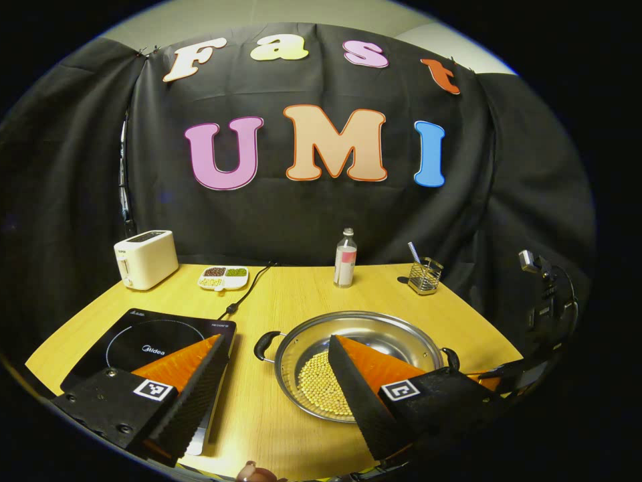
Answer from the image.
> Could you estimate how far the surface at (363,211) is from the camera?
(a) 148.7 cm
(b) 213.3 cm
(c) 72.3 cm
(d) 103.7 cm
c
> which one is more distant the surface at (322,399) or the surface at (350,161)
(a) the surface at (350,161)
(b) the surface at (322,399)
a
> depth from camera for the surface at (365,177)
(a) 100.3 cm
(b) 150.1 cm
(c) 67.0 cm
c
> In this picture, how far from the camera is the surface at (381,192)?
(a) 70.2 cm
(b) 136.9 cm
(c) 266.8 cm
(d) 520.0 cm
a
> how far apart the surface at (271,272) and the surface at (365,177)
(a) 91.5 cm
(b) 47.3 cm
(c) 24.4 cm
b
